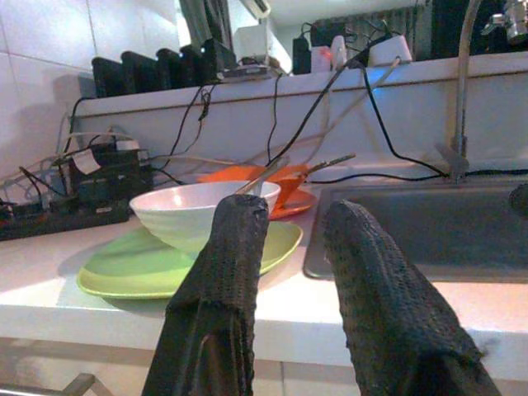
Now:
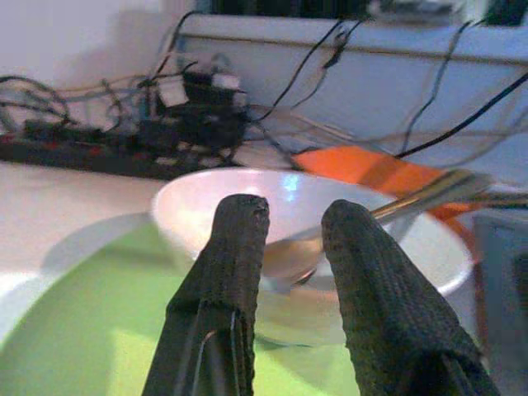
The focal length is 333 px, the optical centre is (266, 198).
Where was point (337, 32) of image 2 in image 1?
[202, 94]
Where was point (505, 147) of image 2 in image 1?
[326, 142]
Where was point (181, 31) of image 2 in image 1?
[76, 115]
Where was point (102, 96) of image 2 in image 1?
[20, 182]
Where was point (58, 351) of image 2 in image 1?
[104, 285]
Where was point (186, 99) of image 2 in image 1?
[99, 166]
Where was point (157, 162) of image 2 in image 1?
[97, 212]
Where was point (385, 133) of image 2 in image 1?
[254, 153]
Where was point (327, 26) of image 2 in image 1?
[193, 91]
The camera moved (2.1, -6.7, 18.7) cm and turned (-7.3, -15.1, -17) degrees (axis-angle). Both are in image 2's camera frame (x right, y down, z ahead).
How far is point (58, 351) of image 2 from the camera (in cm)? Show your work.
Match in image 1: (104, 285)
Lens distortion: small
Without the rotation = (104, 285) rotated by (7.3, 15.1, 17) degrees = (193, 202)
Shift in y = 202 - 351 = -149 px
Pixels from centre = 202 - 198 = 4 px
Depth = (focal length * move down - pixels from centre * move ahead) / shift = (333 * (-6.7) - 4 * 18.7) / (-149) = (-2231.1 - 74.8) / (-149) = -2305.9 / (-149) = 15.5 cm
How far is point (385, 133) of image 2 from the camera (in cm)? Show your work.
Match in image 1: (254, 153)
Lens distortion: small
Without the rotation = (254, 153) rotated by (7.3, 15.1, 17) degrees = (364, 119)
Shift in x = 364 - 385 = -21 px
Pixels from centre = 364 - 266 = 98 px
Depth = (focal length * move right - pixels from centre * move ahead) / shift = (333 * 2.1 - 98 * 18.7) / (-21) = (699.3 - 1832.6) / (-21) = -1133.3 / (-21) = 54.0 cm
